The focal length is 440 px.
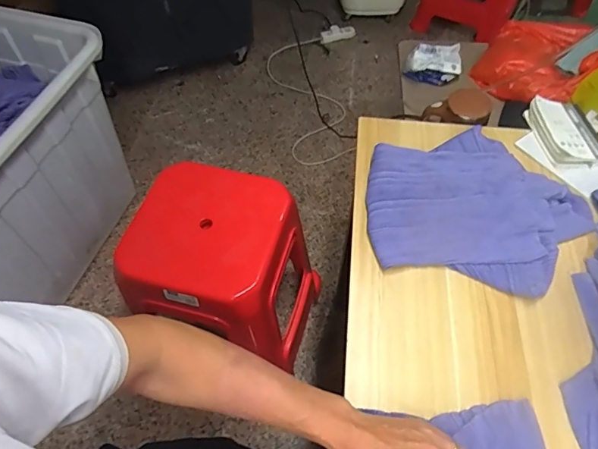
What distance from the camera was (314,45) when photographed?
200.5 centimetres

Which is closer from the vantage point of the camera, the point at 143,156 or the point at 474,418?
the point at 474,418

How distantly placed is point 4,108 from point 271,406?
111.1 cm

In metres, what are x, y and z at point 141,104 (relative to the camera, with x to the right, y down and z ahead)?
(-0.654, -0.498, 1.847)

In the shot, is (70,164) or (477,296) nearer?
(477,296)

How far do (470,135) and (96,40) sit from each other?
93.7 centimetres

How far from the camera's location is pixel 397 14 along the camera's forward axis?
2.041m

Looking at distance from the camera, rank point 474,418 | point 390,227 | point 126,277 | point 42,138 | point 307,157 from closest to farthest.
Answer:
point 474,418 → point 390,227 → point 126,277 → point 42,138 → point 307,157

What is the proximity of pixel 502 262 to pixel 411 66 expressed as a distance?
2.082 ft

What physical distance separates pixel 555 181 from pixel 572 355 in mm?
276

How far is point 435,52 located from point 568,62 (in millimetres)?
303

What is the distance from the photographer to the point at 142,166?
165.3cm

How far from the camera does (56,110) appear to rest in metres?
1.057

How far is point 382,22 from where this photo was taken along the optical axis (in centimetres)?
204.3

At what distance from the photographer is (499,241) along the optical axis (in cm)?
64.2

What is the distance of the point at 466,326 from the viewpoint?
0.593m

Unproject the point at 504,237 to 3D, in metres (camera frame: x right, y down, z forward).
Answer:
(0.300, 0.018, 0.646)

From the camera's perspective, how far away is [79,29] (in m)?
1.172

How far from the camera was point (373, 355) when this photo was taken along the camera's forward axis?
57.5 cm

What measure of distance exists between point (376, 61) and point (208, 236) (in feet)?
4.812

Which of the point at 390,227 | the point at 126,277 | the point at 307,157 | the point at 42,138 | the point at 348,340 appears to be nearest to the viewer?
the point at 348,340

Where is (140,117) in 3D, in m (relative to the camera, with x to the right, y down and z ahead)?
(-0.654, -0.443, 1.840)
